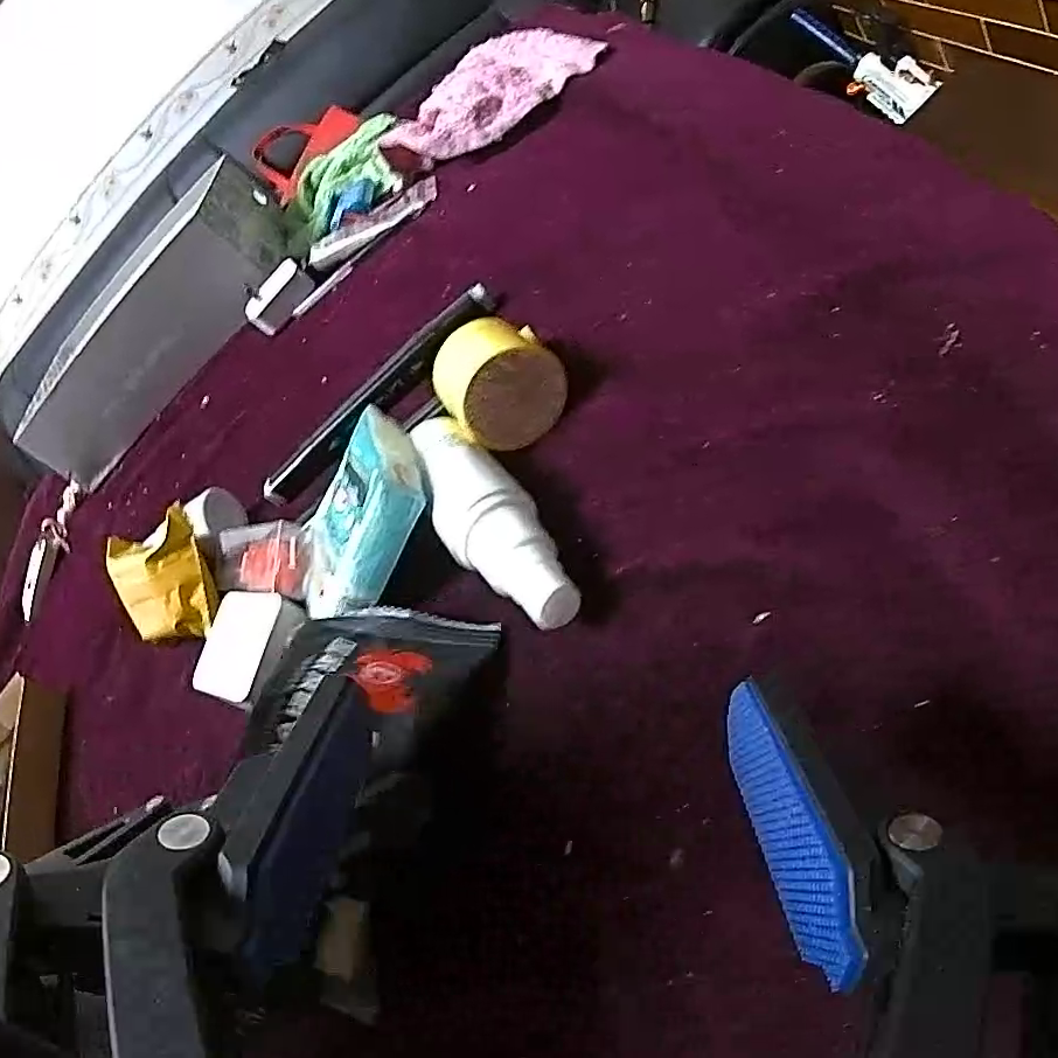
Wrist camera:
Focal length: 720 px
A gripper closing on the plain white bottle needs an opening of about 29 mm.
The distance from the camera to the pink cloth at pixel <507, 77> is 414 mm.
